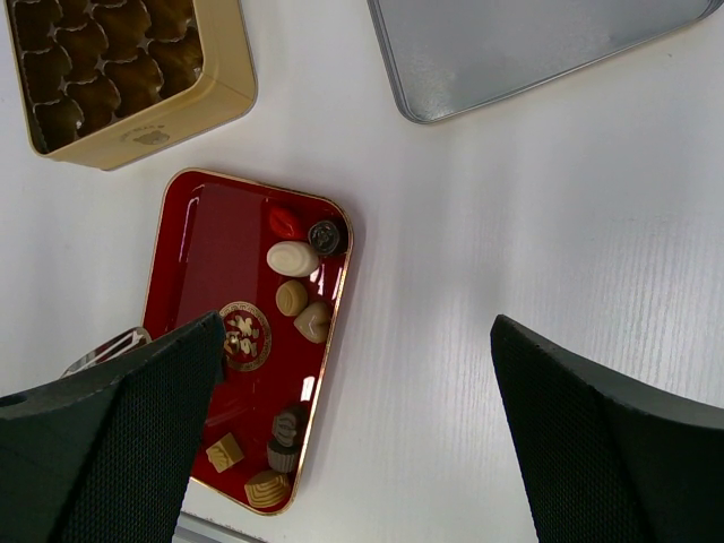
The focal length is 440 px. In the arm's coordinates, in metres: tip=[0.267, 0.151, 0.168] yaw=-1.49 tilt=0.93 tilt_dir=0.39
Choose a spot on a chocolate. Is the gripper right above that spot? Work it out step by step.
Chocolate: pixel (283, 457)
Spot straight below the gripper: (447, 299)
Offset right in the image ≈ -0.113 m
Offset up in the image ≈ -0.116 m
Image right, in the arm's axes = (cos(yaw), sin(yaw)) = (cos(-1.49), sin(-1.49)) = (0.081, -0.997)
Image up, in the arm's axes = (-sin(yaw), cos(yaw)) = (0.997, 0.081)
Move = offset right × image right + offset up × image up = -0.113 × (0.081, -0.997) + (-0.116) × (0.997, 0.081) = (-0.125, 0.103) m
Target = tip + move = (0.267, 0.151) + (-0.125, 0.103) = (0.142, 0.254) m
Length of the move = √((-0.125)² + 0.103²) = 0.162 m
Lined up (within 0.02 m)? 0.162 ≥ 0.02, so no
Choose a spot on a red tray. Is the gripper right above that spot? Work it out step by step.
Red tray: pixel (215, 238)
Spot straight below the gripper: (447, 299)
Offset right in the image ≈ -0.184 m
Offset up in the image ≈ 0.043 m
Image right, in the arm's axes = (cos(yaw), sin(yaw)) = (cos(-1.49), sin(-1.49)) = (0.081, -0.997)
Image up, in the arm's axes = (-sin(yaw), cos(yaw)) = (0.997, 0.081)
Move = offset right × image right + offset up × image up = -0.184 × (0.081, -0.997) + 0.043 × (0.997, 0.081) = (0.028, 0.187) m
Target = tip + move = (0.267, 0.151) + (0.028, 0.187) = (0.295, 0.338) m
Length of the move = √(0.028² + 0.187²) = 0.189 m
Lined up (within 0.02 m)? 0.189 ≥ 0.02, so no
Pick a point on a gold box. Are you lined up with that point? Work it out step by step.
Gold box: pixel (222, 95)
Spot straight below the gripper: (447, 299)
Offset right in the image ≈ -0.149 m
Offset up in the image ≈ 0.139 m
Image right, in the arm's axes = (cos(yaw), sin(yaw)) = (cos(-1.49), sin(-1.49)) = (0.081, -0.997)
Image up, in the arm's axes = (-sin(yaw), cos(yaw)) = (0.997, 0.081)
Move = offset right × image right + offset up × image up = -0.149 × (0.081, -0.997) + 0.139 × (0.997, 0.081) = (0.127, 0.160) m
Target = tip + move = (0.267, 0.151) + (0.127, 0.160) = (0.394, 0.311) m
Length of the move = √(0.127² + 0.160²) = 0.204 m
Lined up (within 0.02 m)? 0.204 ≥ 0.02, so no
